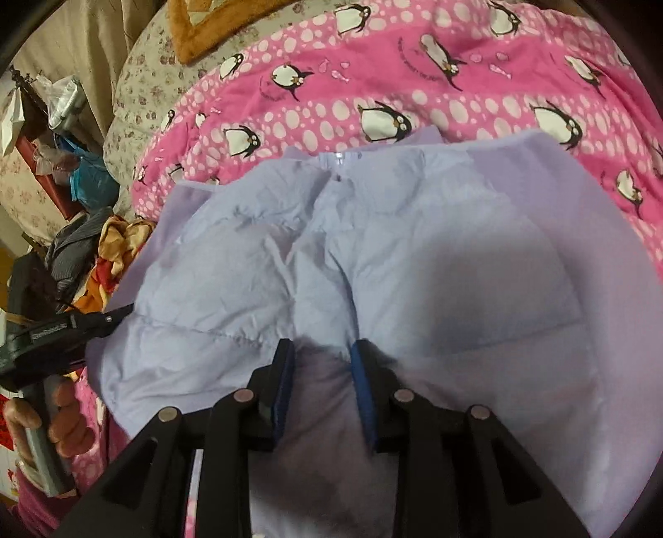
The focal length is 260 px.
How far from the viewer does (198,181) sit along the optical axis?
1.103 feet

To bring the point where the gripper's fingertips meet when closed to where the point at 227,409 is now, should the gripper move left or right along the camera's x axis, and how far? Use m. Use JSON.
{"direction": "left", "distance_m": 0.030}

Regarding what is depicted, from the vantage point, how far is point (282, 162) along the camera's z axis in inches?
7.27

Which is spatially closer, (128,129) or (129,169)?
(128,129)

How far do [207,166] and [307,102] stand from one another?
184 millimetres

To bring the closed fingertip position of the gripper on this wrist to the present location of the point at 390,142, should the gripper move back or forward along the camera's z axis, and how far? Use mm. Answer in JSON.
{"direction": "forward", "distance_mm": 81}

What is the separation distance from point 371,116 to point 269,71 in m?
0.152

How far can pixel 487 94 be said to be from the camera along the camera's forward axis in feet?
0.470

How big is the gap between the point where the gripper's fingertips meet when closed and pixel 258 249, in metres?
0.069

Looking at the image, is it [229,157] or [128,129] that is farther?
[128,129]

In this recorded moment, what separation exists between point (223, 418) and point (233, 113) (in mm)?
347

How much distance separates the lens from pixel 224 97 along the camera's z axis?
0.872 ft

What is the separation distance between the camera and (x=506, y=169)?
113 millimetres

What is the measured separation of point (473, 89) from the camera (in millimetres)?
148

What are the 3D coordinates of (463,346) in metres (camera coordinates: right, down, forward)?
(0.055, 0.025, 0.085)

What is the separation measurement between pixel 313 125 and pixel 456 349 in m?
0.258

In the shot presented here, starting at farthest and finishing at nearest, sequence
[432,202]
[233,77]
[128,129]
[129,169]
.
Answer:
1. [129,169]
2. [128,129]
3. [233,77]
4. [432,202]

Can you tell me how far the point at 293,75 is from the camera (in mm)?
221

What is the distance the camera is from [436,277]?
0.322 feet

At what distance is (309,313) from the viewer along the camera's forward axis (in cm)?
12.2

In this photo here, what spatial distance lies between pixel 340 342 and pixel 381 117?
8.40 inches

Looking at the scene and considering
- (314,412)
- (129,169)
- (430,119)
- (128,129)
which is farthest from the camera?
(129,169)

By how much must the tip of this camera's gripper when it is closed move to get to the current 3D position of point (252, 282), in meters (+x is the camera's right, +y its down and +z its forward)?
(-0.038, -0.037, 0.008)

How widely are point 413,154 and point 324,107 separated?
0.148 m

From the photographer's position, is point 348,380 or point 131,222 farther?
point 131,222

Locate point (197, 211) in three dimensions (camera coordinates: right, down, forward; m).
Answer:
(-0.119, -0.069, 0.219)

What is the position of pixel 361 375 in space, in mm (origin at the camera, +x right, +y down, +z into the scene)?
(16, 35, 91)
